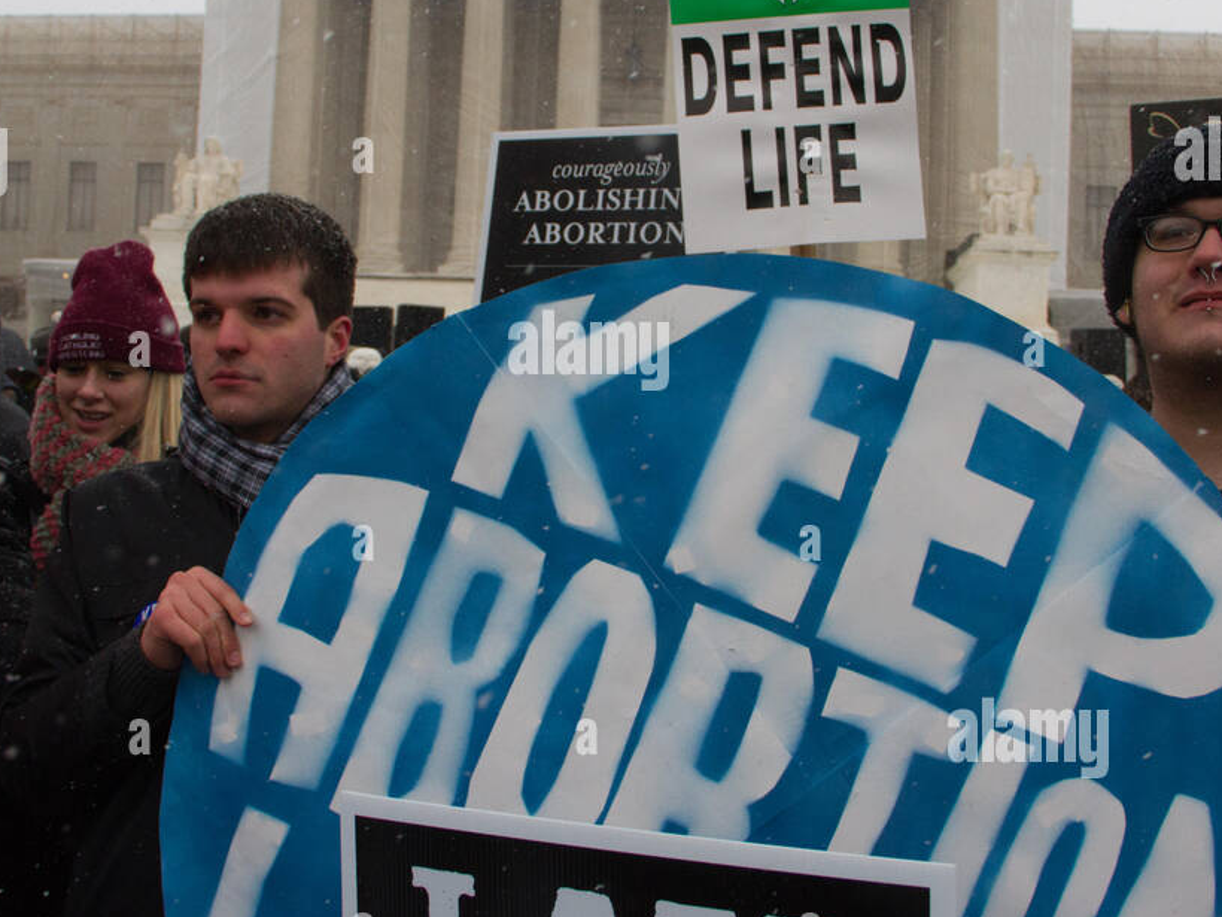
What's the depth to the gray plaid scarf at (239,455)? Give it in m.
1.818m.
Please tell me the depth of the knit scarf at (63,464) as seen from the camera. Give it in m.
2.554m.
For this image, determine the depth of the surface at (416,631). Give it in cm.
150.0cm.
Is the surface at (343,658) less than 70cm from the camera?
No.
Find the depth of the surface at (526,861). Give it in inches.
56.3in.
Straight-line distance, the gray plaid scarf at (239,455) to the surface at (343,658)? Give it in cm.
37.2cm.
